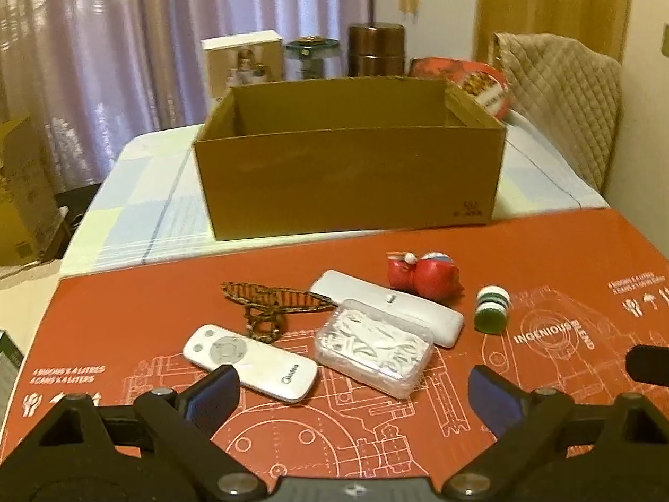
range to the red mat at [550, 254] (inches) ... 16.7
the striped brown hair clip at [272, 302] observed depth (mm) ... 362
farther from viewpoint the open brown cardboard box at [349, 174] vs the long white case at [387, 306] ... open brown cardboard box
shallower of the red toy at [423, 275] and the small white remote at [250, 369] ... small white remote
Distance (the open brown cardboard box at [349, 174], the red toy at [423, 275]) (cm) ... 13.4
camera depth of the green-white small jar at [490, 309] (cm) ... 32.7
